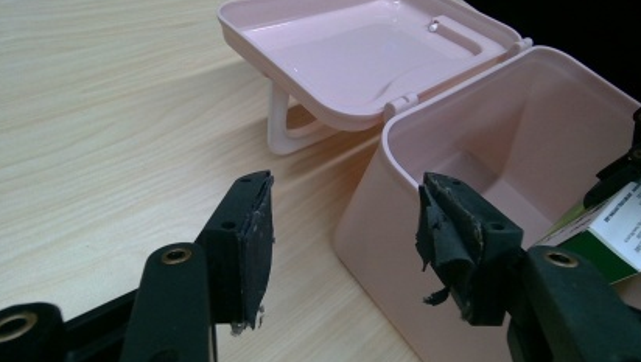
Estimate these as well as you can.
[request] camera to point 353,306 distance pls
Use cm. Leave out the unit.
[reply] 24.8
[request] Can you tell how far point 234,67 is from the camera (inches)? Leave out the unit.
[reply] 14.5
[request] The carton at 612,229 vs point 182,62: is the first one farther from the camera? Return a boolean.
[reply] False
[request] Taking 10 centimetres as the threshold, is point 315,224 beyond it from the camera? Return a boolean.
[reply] True
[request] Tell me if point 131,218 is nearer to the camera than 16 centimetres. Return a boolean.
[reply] False
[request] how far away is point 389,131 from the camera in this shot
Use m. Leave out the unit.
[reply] 0.179
